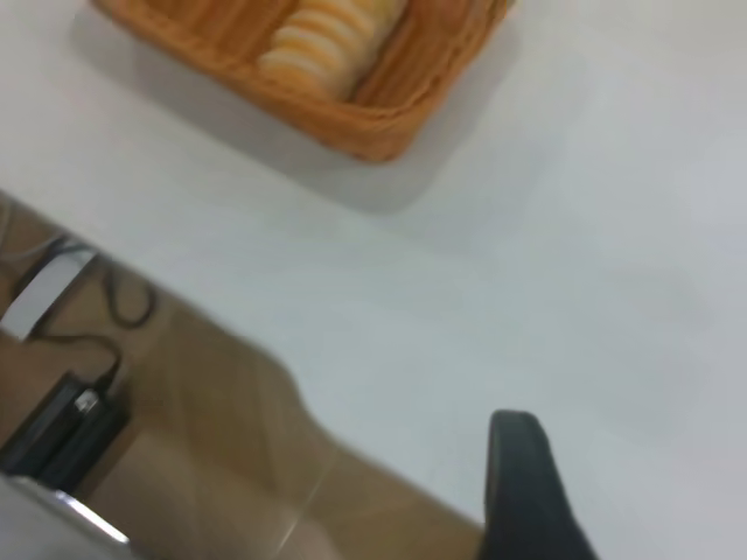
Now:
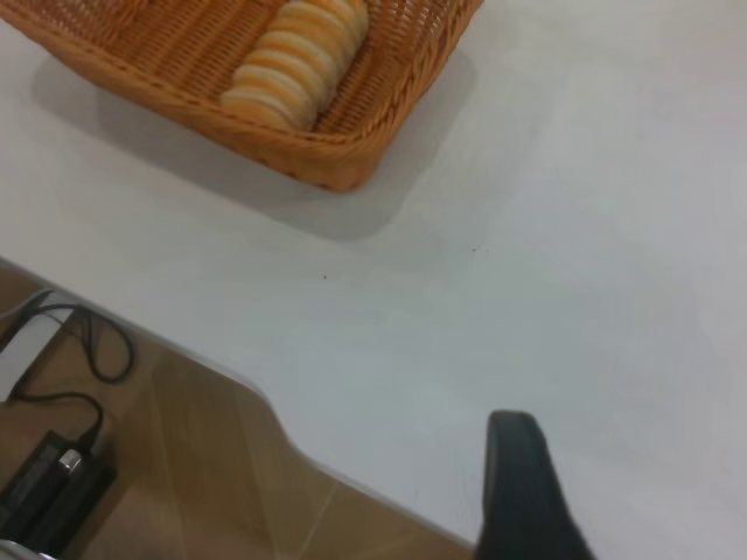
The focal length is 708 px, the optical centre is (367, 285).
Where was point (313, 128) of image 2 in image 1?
[351, 96]
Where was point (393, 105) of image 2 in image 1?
[436, 79]
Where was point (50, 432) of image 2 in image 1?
[68, 373]
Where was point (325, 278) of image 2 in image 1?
[353, 250]
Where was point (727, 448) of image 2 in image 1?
[746, 449]
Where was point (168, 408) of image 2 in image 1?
[184, 357]
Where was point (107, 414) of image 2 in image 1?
[125, 359]
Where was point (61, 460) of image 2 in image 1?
[77, 400]
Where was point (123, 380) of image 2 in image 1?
[141, 326]
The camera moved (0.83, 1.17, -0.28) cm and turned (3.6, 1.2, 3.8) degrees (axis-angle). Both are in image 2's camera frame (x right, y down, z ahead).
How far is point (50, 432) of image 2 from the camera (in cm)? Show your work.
In image 1: (68, 373)
Lens distortion: small
Without the rotation = (68, 373) rotated by (-3.6, -1.2, -3.8) degrees = (55, 440)
Parallax in y = 440 - 432 = 8 px, too small to triangulate
Depth ~ 117.4 cm
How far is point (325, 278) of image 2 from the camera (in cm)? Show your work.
In image 1: (353, 250)
Lens distortion: small
Without the rotation = (353, 250) rotated by (-3.6, -1.2, -3.8) degrees = (337, 296)
Parallax in y = 296 - 278 = 18 px
Pixels from centre = 296 - 285 = 11 px
Depth = (focal length * move down - pixels from centre * move ahead) / parallax = (708 * 1.17 - 11 * (-0.28)) / 18 = (828.36 - (-3.08)) / 18 = 831.44 / 18 = 46.2 cm
